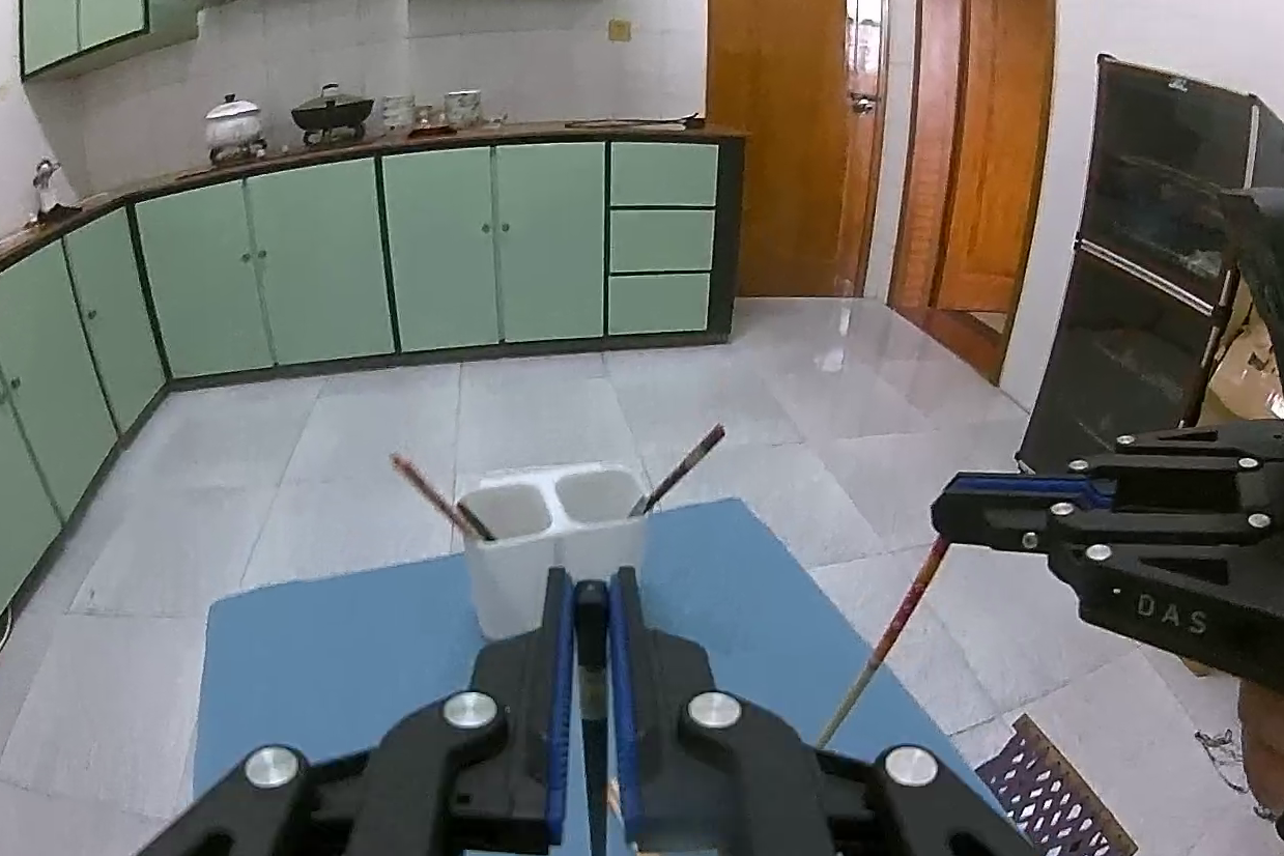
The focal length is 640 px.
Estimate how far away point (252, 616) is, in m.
0.53
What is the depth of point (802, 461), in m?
1.68
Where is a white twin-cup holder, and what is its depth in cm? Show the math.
Location: (547, 515)
Opposite edges: (467, 559), (644, 539)
Apparent size = √((644 − 467)² + (559 − 539)²) = 178 px
True size ≈ 13.9 cm
Distance = focal length × true size / apparent size = 640 × 13.9 / 178 = 50.0 cm
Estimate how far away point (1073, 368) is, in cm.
130.9
